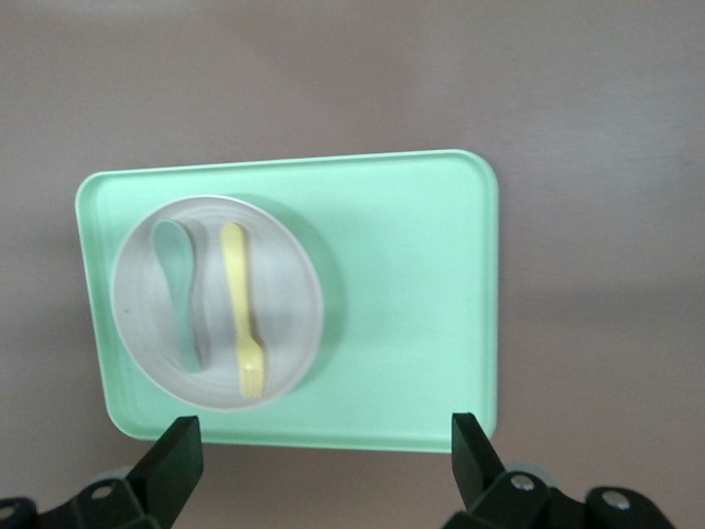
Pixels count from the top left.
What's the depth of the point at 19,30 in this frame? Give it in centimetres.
roughly 38.3 centimetres

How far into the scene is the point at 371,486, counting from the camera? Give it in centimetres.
roughly 41.1 centimetres

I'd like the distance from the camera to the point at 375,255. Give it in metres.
roughly 0.371 metres

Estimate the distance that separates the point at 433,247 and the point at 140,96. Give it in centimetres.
roughly 29.3 centimetres

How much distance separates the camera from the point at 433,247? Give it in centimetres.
roughly 36.2 centimetres

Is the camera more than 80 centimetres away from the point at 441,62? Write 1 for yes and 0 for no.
0

